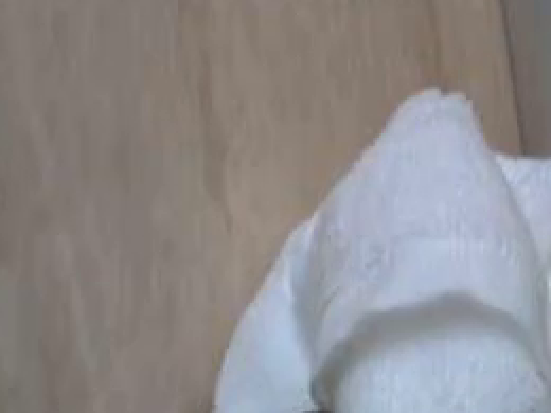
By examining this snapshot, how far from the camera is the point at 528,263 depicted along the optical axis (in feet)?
0.645

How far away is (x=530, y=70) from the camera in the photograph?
0.440 metres

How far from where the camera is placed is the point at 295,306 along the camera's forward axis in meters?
0.240

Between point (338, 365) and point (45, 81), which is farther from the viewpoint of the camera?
point (45, 81)

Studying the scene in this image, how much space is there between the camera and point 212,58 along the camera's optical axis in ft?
0.980

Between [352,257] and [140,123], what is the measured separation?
10.6cm

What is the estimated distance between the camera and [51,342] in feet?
0.831

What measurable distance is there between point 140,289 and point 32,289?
0.039 meters

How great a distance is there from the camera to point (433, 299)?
0.614 ft

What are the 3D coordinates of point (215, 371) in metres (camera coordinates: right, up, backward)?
(-0.024, -0.051, -0.293)

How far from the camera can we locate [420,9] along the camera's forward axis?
1.269 ft

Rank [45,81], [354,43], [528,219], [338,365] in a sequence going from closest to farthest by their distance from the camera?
1. [338,365]
2. [528,219]
3. [45,81]
4. [354,43]

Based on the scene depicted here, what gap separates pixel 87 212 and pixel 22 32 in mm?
51

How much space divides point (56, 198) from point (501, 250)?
154mm

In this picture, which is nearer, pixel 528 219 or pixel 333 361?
pixel 333 361

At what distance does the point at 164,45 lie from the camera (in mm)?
285

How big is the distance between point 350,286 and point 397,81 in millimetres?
186

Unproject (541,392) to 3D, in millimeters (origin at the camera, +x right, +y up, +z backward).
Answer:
(74, -39, -184)

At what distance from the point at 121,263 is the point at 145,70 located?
5.7 centimetres

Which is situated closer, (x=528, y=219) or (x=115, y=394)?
(x=528, y=219)

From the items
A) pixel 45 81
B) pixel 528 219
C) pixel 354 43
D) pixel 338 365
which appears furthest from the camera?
pixel 354 43

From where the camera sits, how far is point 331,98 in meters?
0.340

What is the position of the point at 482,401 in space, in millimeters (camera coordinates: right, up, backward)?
(55, -39, -176)
